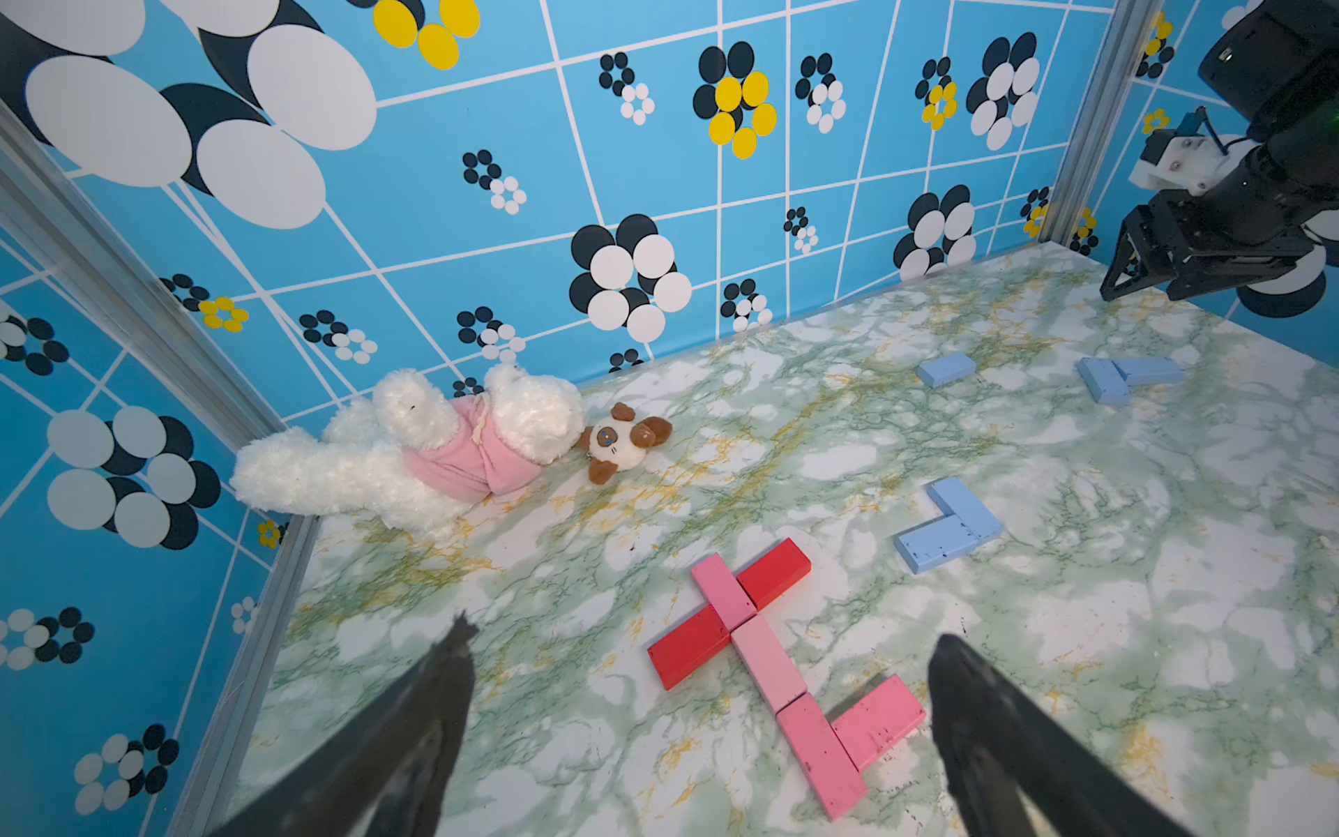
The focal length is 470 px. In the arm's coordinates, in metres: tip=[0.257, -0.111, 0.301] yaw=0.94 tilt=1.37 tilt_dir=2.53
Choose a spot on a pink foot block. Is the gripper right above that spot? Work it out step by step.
Pink foot block: at (886, 716)
Going straight down, the gripper lands: below the picture
Gap right in the picture ≈ 0.105 m
Gap up in the picture ≈ 0.079 m
Picture right, in the arm's axes = (cos(yaw), sin(yaw)) = (cos(0.94), sin(0.94)) = (0.590, 0.808)
Picture up, in the arm's axes = (-sin(yaw), cos(yaw)) = (-0.808, 0.590)
Move = gap right × picture right + gap up × picture up = 0.105 × (0.590, 0.808) + 0.079 × (-0.808, 0.590) = (-0.002, 0.131) m
Target = tip + move = (0.257, -0.111) + (-0.002, 0.131) = (0.255, 0.020) m
Length of the move = √((-0.002)² + 0.131²) = 0.131 m
Lined up (within 0.02 m)? 0.131 ≥ 0.02, so no
